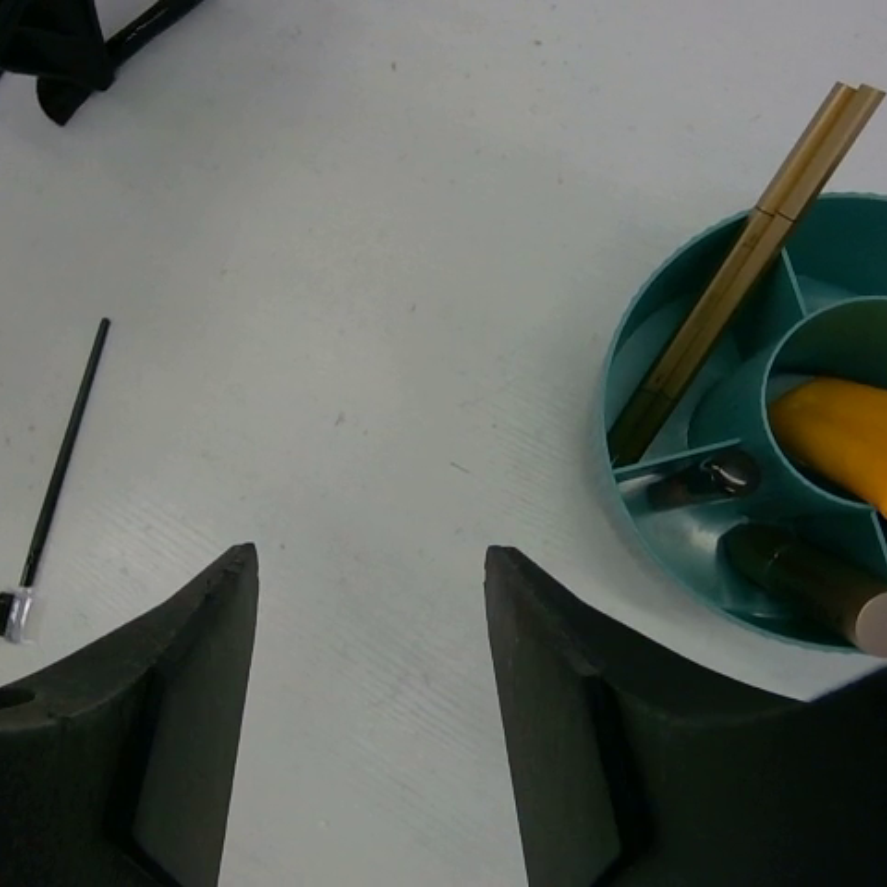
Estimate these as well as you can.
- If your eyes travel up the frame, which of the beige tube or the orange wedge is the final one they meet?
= the orange wedge
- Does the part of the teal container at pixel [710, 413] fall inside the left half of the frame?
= no
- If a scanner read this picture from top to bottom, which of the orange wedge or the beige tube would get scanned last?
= the beige tube
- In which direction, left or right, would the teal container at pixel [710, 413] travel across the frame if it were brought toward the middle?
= left
